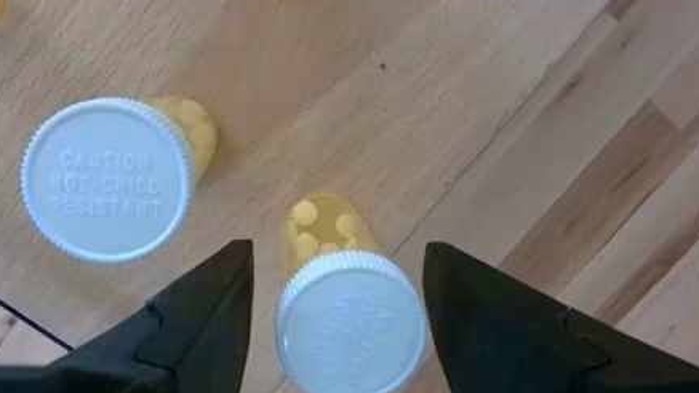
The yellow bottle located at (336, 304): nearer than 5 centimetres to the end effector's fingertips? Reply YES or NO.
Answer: YES
